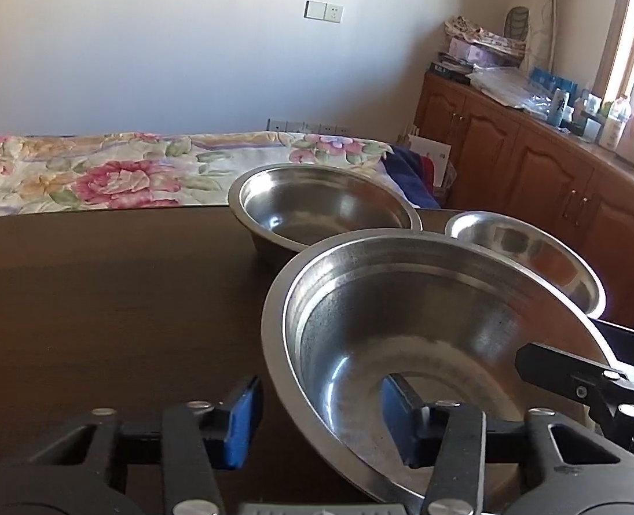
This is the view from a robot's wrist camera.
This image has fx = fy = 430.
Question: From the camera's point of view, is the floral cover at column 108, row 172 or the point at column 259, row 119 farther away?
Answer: The point at column 259, row 119

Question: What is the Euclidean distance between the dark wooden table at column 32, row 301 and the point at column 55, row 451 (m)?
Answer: Approx. 0.177 m

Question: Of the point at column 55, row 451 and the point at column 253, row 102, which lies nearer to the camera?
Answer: The point at column 55, row 451

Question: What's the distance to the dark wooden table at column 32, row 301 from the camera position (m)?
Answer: Approx. 0.210 m

